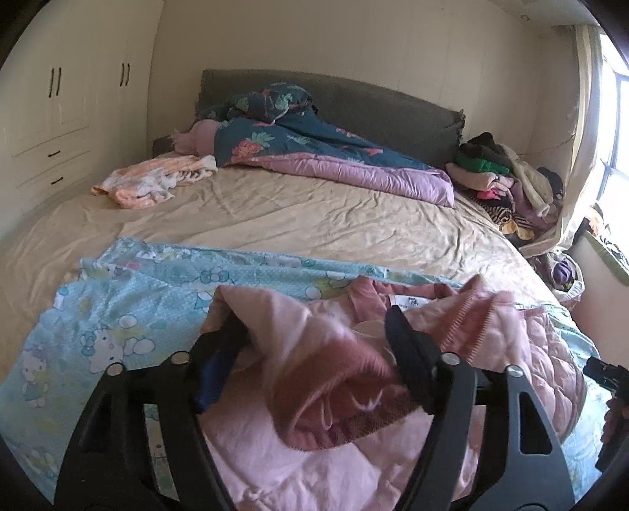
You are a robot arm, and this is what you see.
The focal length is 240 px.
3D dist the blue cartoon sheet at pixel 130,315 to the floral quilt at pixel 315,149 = 96.0 cm
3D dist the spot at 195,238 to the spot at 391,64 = 199.1 cm
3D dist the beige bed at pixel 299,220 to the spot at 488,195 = 134.3 cm
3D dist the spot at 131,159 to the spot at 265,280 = 237.0 cm
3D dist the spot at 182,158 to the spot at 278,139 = 43.3 cm
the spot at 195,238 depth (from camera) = 50.4 cm
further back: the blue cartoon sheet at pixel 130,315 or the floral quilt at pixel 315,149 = the floral quilt
